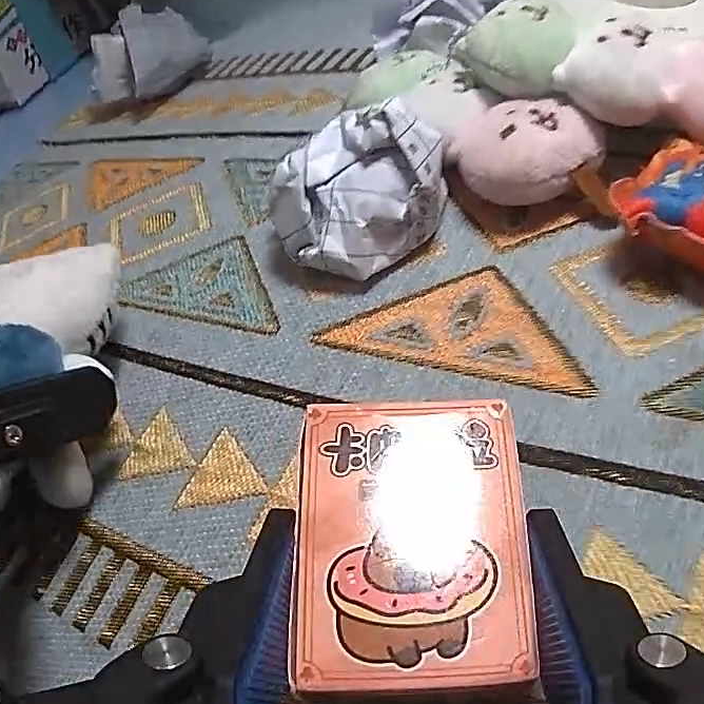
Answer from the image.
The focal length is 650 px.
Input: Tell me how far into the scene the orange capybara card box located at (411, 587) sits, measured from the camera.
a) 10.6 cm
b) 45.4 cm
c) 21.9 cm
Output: a) 10.6 cm
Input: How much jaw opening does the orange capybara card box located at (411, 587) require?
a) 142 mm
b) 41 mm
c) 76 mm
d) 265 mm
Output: b) 41 mm
